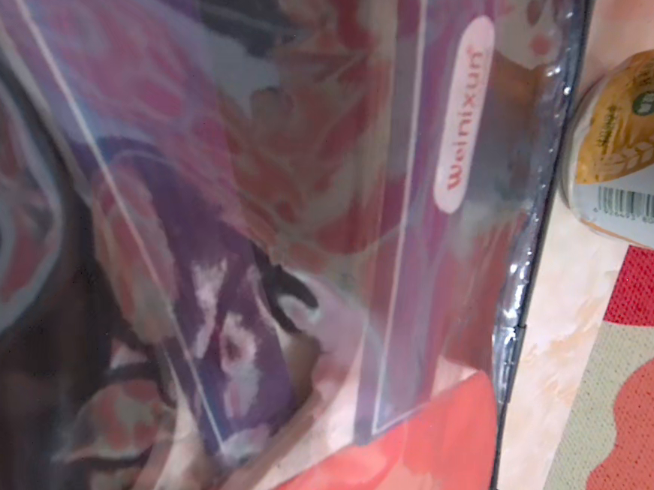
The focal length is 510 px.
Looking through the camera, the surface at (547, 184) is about 22 cm away.
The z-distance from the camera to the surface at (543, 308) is 25 cm.
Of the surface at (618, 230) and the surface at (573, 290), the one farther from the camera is the surface at (573, 290).
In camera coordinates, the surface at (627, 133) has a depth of 19 cm.
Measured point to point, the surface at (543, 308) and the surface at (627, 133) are 8 cm apart.
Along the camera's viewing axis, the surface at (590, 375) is 37 cm out.
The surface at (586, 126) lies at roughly 20 cm from the camera.
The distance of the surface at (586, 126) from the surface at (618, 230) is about 4 cm.
